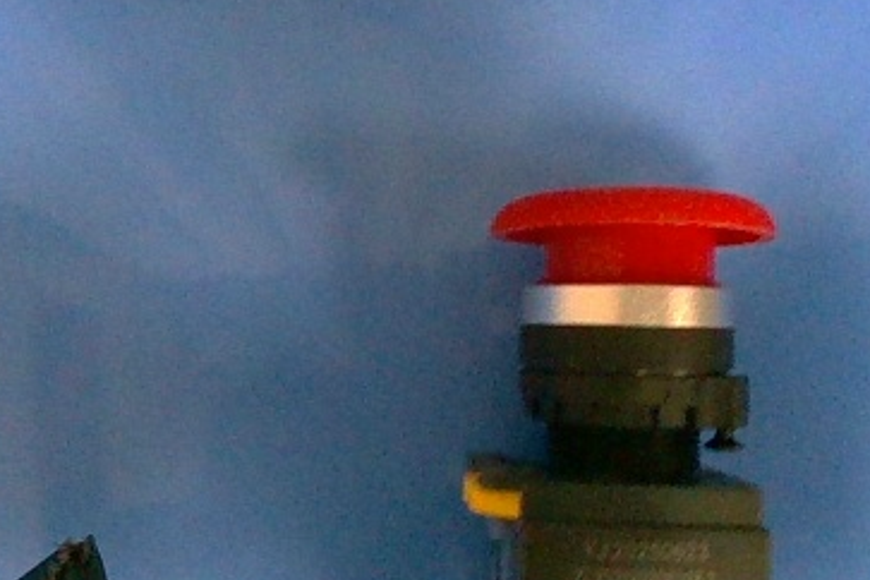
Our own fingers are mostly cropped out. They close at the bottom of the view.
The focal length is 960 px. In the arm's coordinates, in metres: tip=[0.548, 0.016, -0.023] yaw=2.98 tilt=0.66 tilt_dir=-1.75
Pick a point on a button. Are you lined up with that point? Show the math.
Button: pixel (631, 482)
Going straight down, the gripper lands at: (433, 529)
Gap right in the picture ≈ 0.022 m
Gap up in the picture ≈ 0.008 m
Picture right, in the arm's axes = (cos(yaw), sin(yaw)) = (cos(2.98), sin(2.98)) = (-0.987, 0.161)
Picture up, in the arm's axes = (-sin(yaw), cos(yaw)) = (-0.161, -0.987)
Move = gap right × picture right + gap up × picture up = 0.022 × (-0.987, 0.161) + 0.008 × (-0.161, -0.987) = (-0.023, -0.004) m
New position = tip + move = (0.548, 0.016) + (-0.023, -0.004) = (0.525, 0.012) m
Distance to move = √((-0.023)² + (-0.004)²) = 0.023 m
Lined up (within 0.02 m)? 0.023 ≥ 0.02, so no
